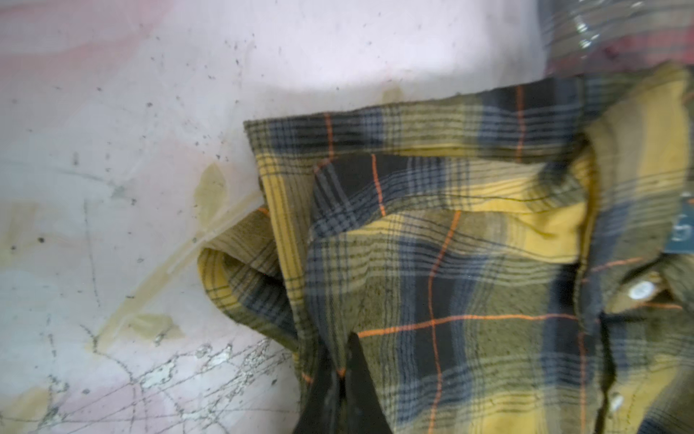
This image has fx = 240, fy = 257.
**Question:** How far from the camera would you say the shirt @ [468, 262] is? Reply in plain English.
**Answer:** The shirt @ [468, 262] sits about 4.8 inches away.

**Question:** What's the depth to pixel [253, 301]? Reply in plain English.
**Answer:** Its depth is about 4.1 inches.

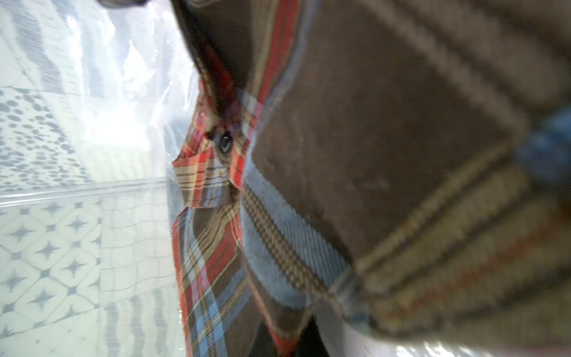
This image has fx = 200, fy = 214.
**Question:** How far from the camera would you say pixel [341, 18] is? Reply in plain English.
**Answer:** Pixel [341, 18] sits about 1.9 inches away.

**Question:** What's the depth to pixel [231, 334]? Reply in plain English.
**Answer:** Its depth is about 4.8 inches.

